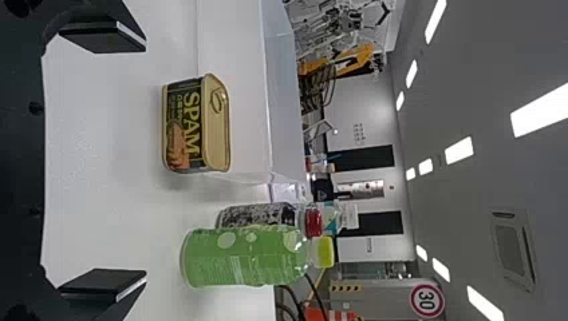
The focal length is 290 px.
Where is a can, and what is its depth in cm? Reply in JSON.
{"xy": [196, 133], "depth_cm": 29.9}
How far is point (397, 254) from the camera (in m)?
9.090
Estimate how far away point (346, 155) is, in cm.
945.8
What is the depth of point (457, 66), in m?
4.568
